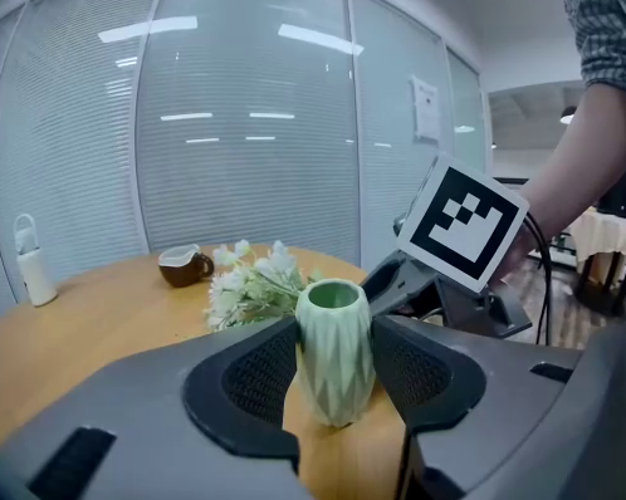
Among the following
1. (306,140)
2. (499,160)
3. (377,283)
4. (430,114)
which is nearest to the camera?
(377,283)

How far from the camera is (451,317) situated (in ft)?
0.34

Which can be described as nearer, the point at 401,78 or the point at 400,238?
the point at 400,238

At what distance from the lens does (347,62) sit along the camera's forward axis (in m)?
0.75

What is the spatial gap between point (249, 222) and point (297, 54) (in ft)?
2.87

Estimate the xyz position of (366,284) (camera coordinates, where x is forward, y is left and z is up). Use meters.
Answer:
(0.214, -0.061, -0.041)

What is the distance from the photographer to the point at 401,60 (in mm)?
848

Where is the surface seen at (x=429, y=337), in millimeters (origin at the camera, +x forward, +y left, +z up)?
(66, -45, -36)

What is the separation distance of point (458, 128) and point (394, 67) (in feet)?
2.99

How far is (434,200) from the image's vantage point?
0.09 m

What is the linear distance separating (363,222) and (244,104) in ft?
2.88

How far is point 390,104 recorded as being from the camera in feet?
3.03

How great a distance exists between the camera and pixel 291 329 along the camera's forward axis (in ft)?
0.32

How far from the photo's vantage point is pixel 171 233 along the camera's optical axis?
72.5 cm

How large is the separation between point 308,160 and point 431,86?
1287mm

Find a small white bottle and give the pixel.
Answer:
[34,263]

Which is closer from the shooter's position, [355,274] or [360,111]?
[355,274]

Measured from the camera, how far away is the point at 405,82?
91.0cm
